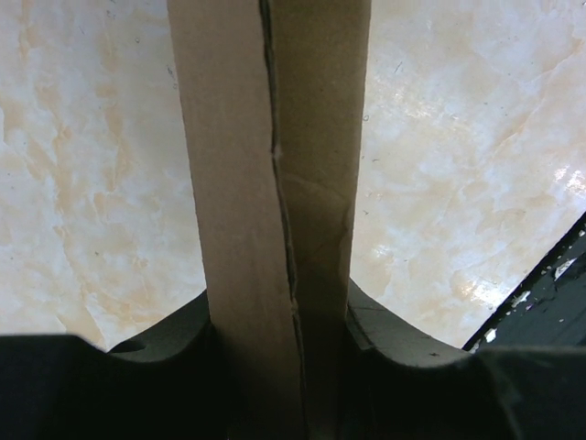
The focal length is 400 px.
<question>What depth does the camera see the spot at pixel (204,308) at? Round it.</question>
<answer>Looks like 10cm.</answer>
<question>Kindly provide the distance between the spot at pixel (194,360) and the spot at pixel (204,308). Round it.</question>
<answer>Around 3cm.</answer>
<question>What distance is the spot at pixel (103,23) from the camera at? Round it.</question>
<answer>It's 18cm away.</answer>
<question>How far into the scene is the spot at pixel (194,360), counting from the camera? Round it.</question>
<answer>7cm.</answer>
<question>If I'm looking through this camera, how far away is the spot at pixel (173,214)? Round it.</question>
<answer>I'd say 23cm.</answer>
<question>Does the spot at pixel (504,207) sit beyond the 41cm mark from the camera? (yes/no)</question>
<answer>No</answer>
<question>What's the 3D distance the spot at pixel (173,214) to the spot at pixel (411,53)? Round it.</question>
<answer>~15cm</answer>
